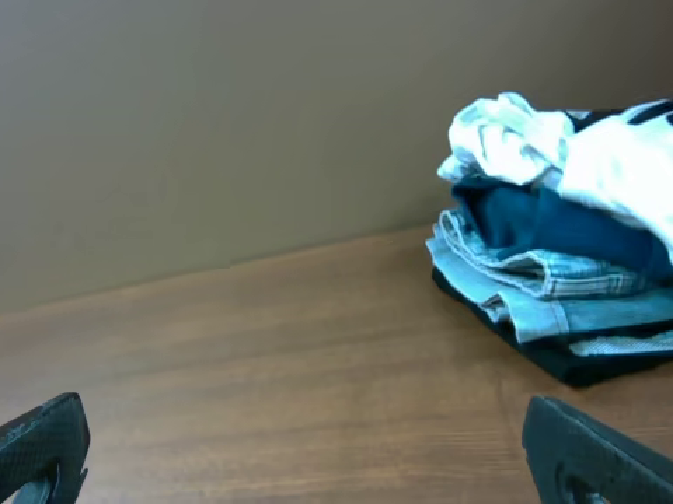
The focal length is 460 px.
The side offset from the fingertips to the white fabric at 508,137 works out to 157 millimeters to the right.
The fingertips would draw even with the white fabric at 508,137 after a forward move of 307 millimeters.
